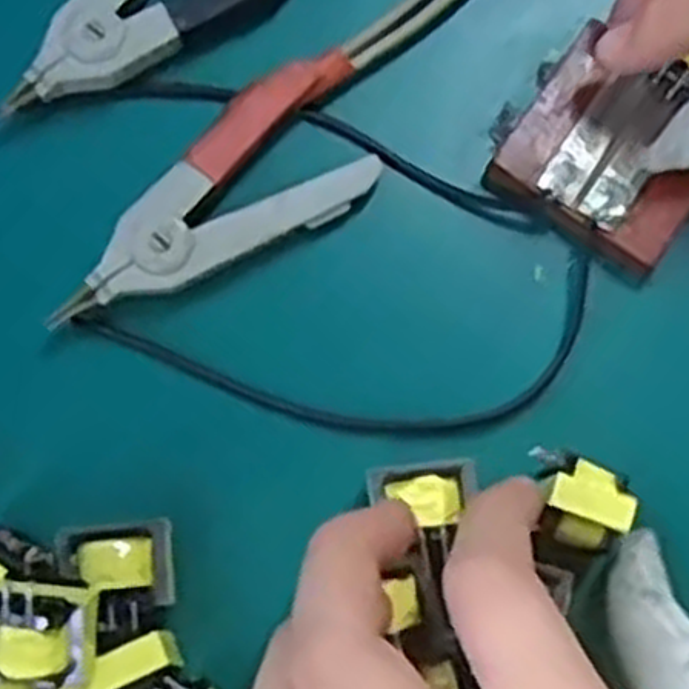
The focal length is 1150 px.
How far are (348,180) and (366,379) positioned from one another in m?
0.05

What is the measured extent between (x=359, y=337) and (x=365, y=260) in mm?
20

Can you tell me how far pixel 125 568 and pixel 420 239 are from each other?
0.11 metres

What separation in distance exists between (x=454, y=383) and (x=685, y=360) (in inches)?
2.35

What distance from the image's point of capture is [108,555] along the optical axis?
262 mm

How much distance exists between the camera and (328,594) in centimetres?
22.3

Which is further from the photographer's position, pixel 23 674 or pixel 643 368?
pixel 643 368

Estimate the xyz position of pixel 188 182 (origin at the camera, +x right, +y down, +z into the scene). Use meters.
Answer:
(-0.038, -0.040, 0.281)

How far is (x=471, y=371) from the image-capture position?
0.29m

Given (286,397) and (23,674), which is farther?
(286,397)

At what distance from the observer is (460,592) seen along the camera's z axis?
226mm

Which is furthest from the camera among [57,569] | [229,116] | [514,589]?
[229,116]

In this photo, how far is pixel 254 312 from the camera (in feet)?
0.96

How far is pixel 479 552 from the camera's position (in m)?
0.23

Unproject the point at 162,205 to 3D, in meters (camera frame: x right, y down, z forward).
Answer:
(-0.044, -0.034, 0.280)

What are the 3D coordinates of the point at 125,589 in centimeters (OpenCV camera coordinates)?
(-4.8, 5.4, 26.0)

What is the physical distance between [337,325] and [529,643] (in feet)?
0.34

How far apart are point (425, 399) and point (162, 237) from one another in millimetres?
76

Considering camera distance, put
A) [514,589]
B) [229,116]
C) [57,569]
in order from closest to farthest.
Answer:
[514,589] → [57,569] → [229,116]

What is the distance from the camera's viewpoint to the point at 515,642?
22.1cm

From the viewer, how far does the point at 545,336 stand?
0.953ft

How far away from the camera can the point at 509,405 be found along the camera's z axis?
28.9cm
